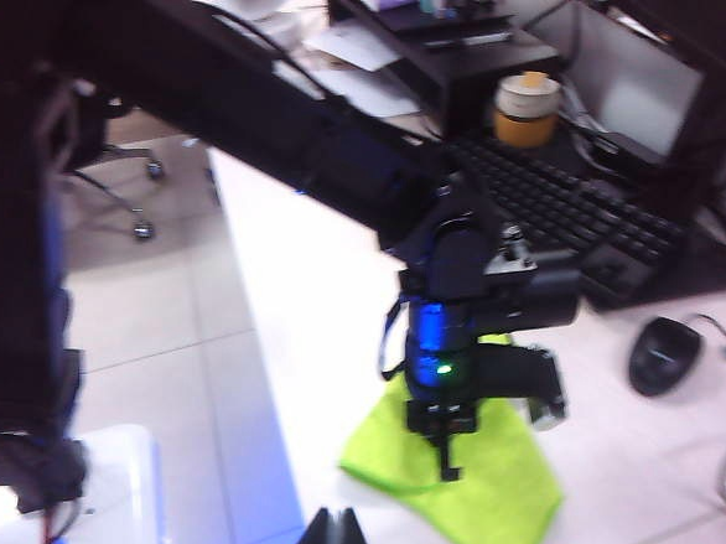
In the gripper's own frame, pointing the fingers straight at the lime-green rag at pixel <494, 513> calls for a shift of 9.5 cm to the right and 32.7 cm down.
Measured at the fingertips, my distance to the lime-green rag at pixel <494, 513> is 42.3 cm.
